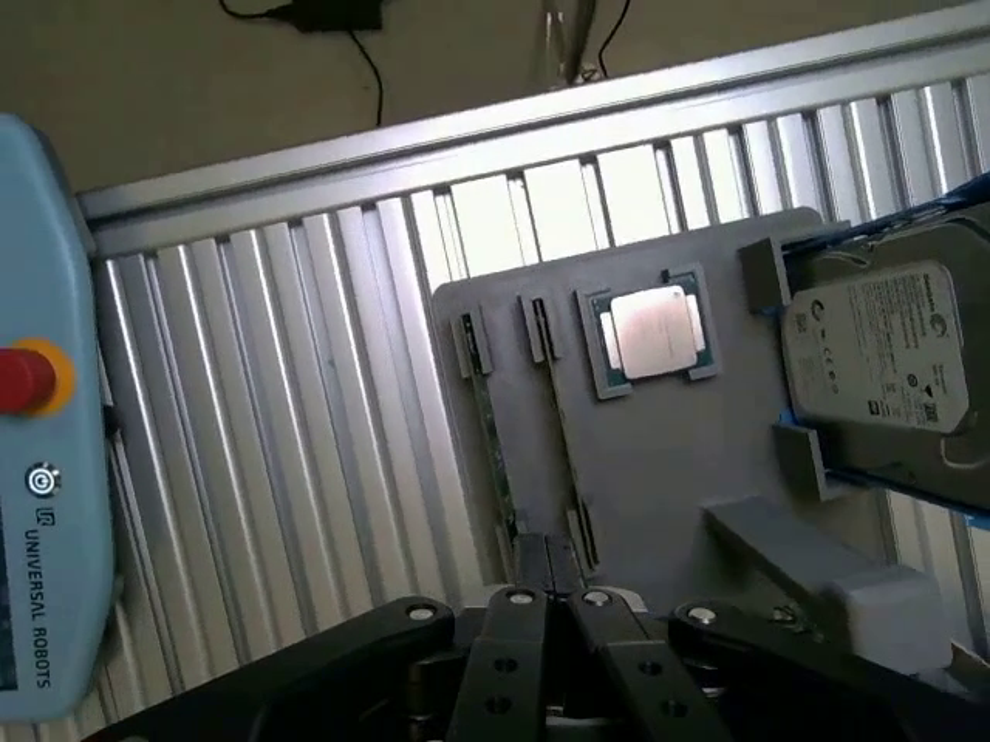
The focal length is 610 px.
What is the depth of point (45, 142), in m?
0.29
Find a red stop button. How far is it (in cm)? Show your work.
Location: (25, 370)
Edges: (27, 350), (27, 411)
Apparent span = 411 - 350 = 61 px
Real span ~ 2.8 cm
Distance = focal length * real span / apparent span = 610 * 2.8 / 61 = 28.0 cm
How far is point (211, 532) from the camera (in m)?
0.33
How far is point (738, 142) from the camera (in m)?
0.33
